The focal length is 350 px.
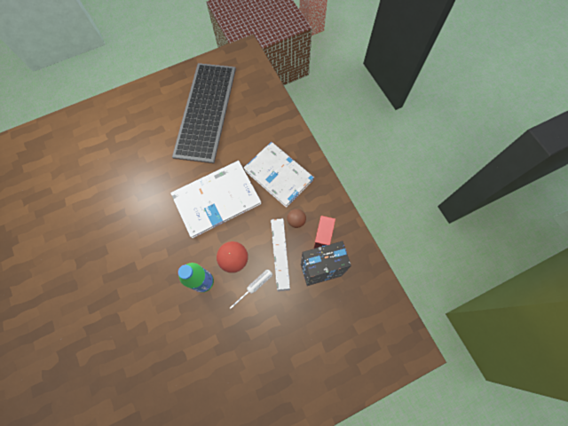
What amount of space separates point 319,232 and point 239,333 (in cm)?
33.6

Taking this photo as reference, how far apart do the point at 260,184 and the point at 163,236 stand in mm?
317

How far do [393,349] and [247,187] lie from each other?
0.588 meters

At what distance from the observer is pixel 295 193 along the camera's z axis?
1.003 metres

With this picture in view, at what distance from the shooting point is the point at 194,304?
928mm

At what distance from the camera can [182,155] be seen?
1056mm

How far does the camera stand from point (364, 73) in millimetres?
2231

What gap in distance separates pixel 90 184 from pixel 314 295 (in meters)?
0.747

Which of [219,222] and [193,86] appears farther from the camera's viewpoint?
[193,86]

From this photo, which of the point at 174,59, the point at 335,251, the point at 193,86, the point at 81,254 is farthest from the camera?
the point at 174,59

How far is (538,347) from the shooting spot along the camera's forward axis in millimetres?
1178

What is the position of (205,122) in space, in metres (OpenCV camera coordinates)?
(-0.247, -0.283, 1.089)

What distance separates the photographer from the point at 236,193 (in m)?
1.011

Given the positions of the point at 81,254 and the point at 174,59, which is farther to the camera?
the point at 174,59

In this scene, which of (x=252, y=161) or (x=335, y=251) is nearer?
(x=335, y=251)

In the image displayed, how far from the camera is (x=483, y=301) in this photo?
1569 mm

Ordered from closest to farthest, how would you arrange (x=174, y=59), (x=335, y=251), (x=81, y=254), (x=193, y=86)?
(x=335, y=251)
(x=81, y=254)
(x=193, y=86)
(x=174, y=59)

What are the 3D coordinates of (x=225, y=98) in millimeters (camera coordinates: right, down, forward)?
(-188, -372, 1120)

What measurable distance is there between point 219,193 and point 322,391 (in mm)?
596

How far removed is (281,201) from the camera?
100.8cm

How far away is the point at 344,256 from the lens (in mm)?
795

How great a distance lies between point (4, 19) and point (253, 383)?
2.394 meters

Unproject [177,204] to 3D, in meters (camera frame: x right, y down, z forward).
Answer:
(-0.310, -0.024, 1.004)
